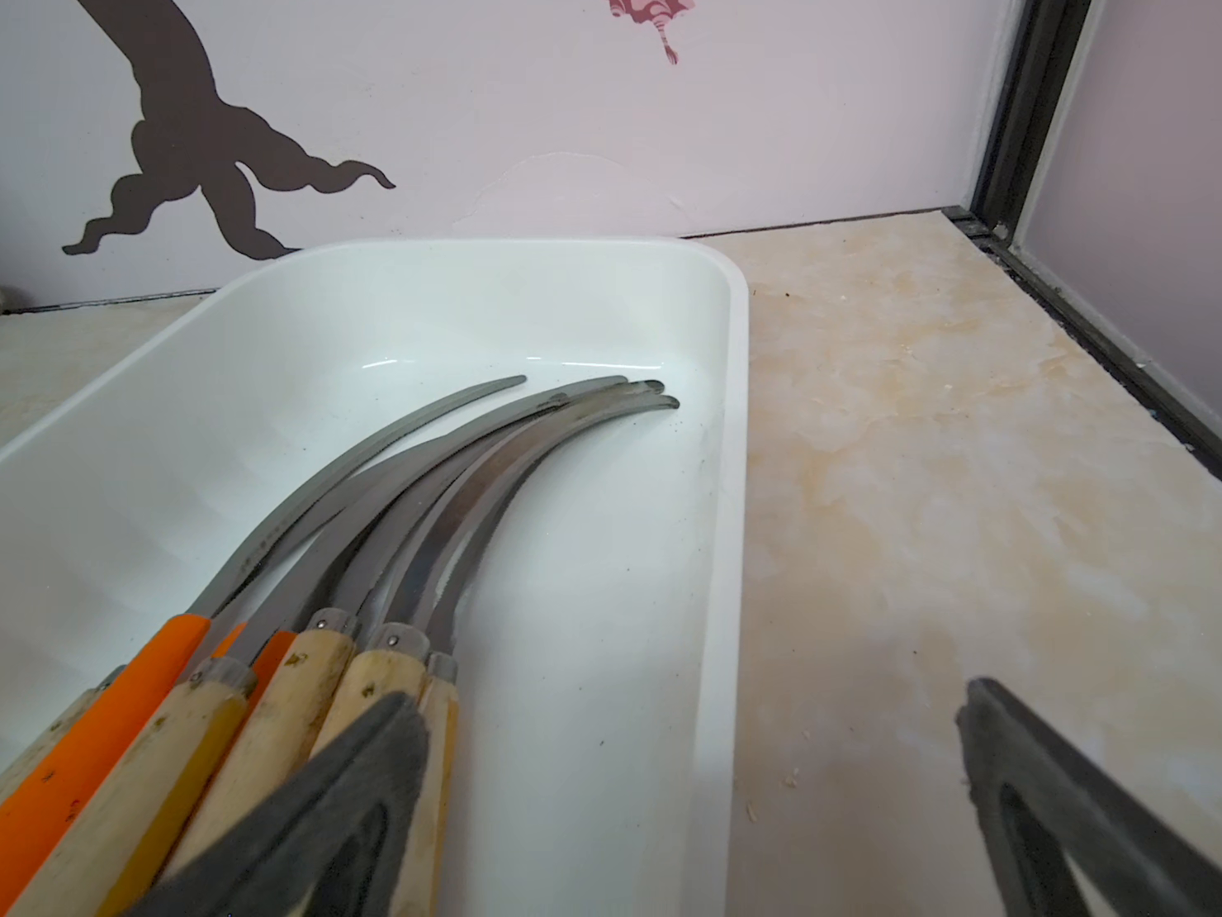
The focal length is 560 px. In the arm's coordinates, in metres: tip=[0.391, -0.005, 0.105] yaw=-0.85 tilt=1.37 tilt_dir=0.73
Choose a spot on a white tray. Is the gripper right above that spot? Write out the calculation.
White tray: pixel (81, 536)
Going straight down, the gripper lands at: (704, 774)
Error right in the picture ≈ -0.231 m
Error up in the picture ≈ 0.089 m
Picture right, in the arm's axes = (cos(yaw), sin(yaw)) = (cos(-0.85), sin(-0.85)) = (0.660, -0.751)
Picture up, in the arm's axes = (-sin(yaw), cos(yaw)) = (0.751, 0.660)
Move = error right × picture right + error up × picture up = -0.231 × (0.660, -0.751) + 0.089 × (0.751, 0.660) = (-0.086, 0.232) m
Target = tip + move = (0.391, -0.005) + (-0.086, 0.232) = (0.305, 0.227) m
Distance to move = √((-0.086)² + 0.232²) = 0.247 m
Lined up (within 0.02 m)? 0.247 ≥ 0.02, so no
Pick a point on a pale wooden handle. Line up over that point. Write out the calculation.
Pale wooden handle: pixel (97, 873)
Going straight down, the gripper lands at: (704, 774)
Error right in the picture ≈ -0.143 m
Error up in the picture ≈ -0.005 m
Picture right, in the arm's axes = (cos(yaw), sin(yaw)) = (cos(-0.85), sin(-0.85)) = (0.660, -0.751)
Picture up, in the arm's axes = (-sin(yaw), cos(yaw)) = (0.751, 0.660)
Move = error right × picture right + error up × picture up = -0.143 × (0.660, -0.751) + (-0.005) × (0.751, 0.660) = (-0.098, 0.104) m
Target = tip + move = (0.391, -0.005) + (-0.098, 0.104) = (0.293, 0.099) m
Distance to move = √((-0.098)² + 0.104²) = 0.143 m
Already lined up (within 0.02 m)? 0.143 ≥ 0.02, so no
